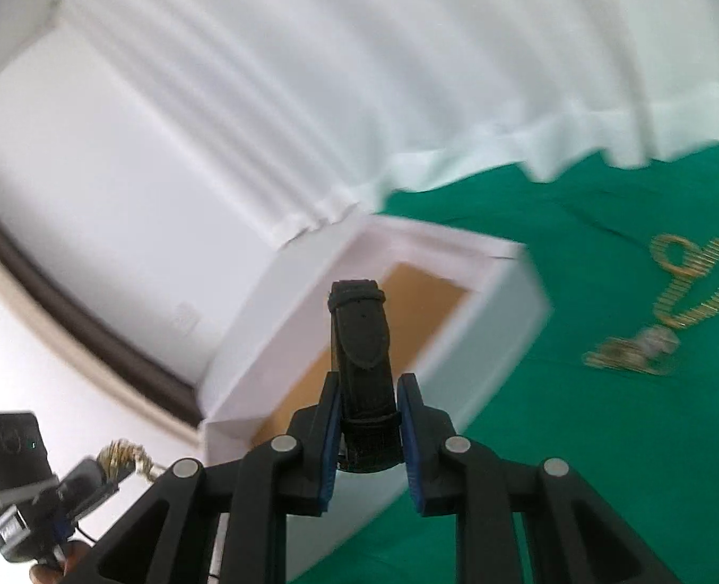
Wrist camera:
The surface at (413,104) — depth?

The camera is separated from the surface at (413,104) by 0.533 metres.

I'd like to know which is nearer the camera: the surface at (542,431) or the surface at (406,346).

Of the surface at (542,431) and the surface at (406,346), the camera is closer to the surface at (542,431).

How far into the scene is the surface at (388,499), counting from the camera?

The distance between the lens and the surface at (388,499) is 0.304 metres.

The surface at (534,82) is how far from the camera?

The surface at (534,82) sits 0.355 metres from the camera.

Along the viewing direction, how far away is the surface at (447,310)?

The distance from the camera to the surface at (447,310) is 0.432 metres.

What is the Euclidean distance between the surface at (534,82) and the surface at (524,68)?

The Euclidean distance from the surface at (534,82) to the surface at (524,68) measures 0.025 metres.

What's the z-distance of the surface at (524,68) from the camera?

The surface at (524,68) is at a depth of 0.346 metres.

